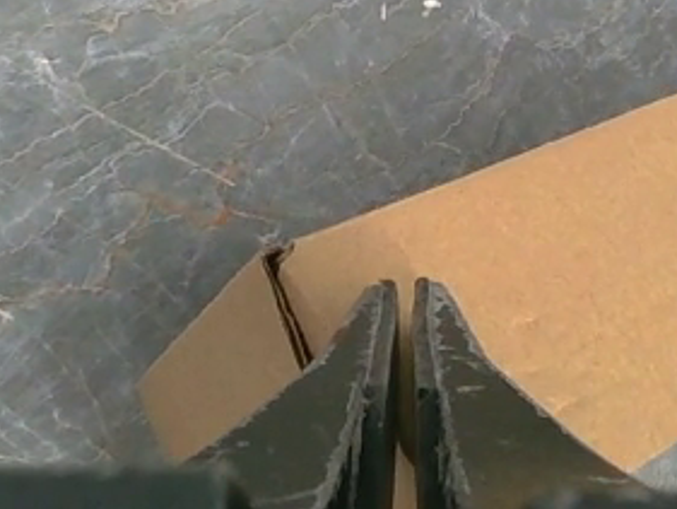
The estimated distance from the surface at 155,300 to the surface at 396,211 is 7 in.
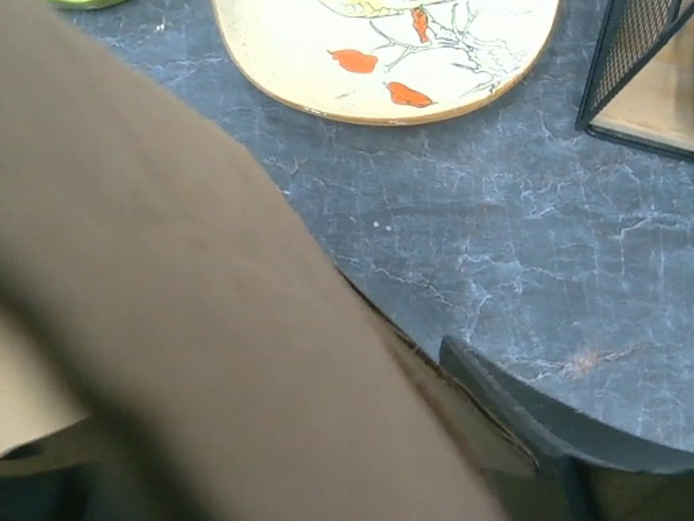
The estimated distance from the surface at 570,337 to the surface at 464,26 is 7 in.
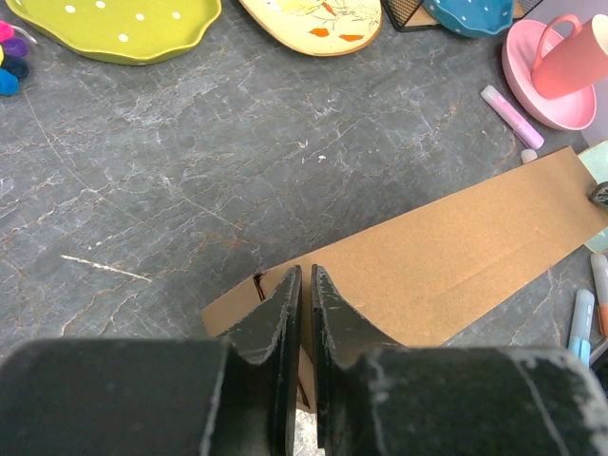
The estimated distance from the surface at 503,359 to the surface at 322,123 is 16 in.
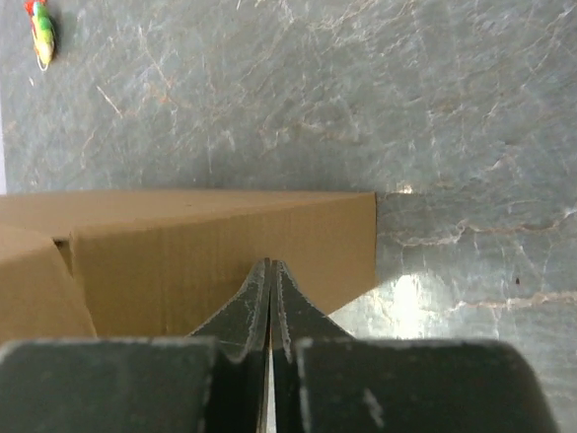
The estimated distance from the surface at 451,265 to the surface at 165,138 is 11 in.
